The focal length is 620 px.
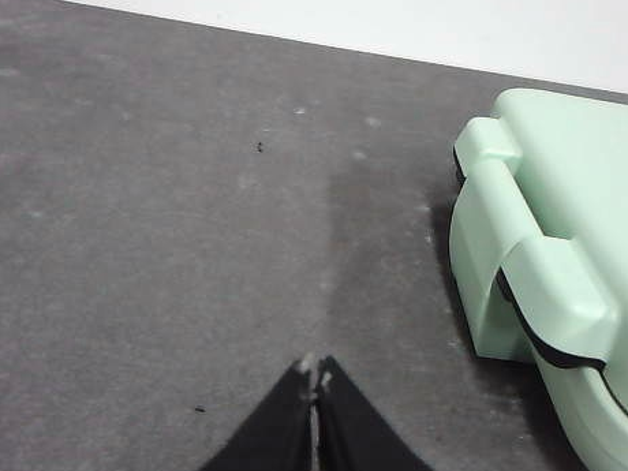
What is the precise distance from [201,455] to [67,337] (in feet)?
0.280

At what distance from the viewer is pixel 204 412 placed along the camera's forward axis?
255mm

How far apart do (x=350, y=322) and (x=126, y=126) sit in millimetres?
240

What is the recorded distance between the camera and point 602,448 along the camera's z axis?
220 mm

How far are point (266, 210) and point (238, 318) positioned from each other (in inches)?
4.02

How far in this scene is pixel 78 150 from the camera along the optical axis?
0.410 meters

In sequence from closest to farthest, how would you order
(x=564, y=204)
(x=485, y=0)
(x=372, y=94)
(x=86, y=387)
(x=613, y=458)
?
(x=613, y=458)
(x=86, y=387)
(x=564, y=204)
(x=372, y=94)
(x=485, y=0)

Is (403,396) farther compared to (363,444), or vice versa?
(403,396)

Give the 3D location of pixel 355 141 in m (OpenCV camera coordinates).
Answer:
(0.033, -0.076, 0.496)

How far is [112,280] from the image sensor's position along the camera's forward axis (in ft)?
1.023

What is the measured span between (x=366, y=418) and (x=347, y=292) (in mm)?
241

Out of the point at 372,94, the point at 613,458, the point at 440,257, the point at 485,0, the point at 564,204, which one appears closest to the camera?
the point at 613,458

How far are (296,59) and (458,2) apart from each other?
19.3cm

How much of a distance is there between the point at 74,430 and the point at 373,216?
0.746 ft

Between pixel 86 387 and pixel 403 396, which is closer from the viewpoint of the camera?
pixel 86 387

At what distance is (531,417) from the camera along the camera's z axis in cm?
28.2

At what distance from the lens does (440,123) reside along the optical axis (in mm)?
554

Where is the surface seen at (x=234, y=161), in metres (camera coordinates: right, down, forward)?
(-0.056, -0.052, 0.435)

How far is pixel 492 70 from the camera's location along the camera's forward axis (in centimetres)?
71.7

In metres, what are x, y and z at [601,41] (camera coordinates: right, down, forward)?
(0.323, -0.218, 0.699)

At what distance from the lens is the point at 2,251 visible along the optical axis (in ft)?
1.036

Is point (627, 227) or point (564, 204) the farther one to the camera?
point (564, 204)

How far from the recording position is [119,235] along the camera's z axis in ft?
1.124
